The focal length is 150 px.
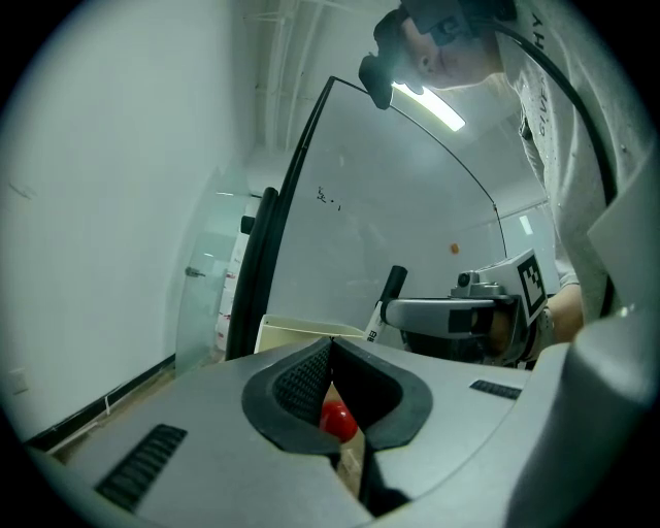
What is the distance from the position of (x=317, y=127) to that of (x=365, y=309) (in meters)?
0.39

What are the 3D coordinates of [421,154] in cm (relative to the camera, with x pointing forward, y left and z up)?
(41.8, -30.8, 36.8)

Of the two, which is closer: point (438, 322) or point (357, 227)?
point (438, 322)

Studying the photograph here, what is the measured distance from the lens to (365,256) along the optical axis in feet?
0.85

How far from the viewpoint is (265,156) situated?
2386mm

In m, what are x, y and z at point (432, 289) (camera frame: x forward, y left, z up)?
(0.311, -0.231, -0.059)

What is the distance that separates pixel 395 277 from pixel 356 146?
322 millimetres

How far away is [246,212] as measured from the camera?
228.9cm

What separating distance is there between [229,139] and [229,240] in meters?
1.42

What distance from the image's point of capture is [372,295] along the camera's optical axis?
250 mm

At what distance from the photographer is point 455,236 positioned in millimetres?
391

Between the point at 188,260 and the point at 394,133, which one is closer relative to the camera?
the point at 394,133

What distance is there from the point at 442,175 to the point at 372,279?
516mm

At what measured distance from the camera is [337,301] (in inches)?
8.93

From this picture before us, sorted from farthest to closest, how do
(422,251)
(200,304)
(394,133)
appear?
(200,304)
(394,133)
(422,251)

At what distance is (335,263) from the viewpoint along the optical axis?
237 millimetres

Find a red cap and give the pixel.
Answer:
(336, 418)

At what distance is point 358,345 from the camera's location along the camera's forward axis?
9.2 cm
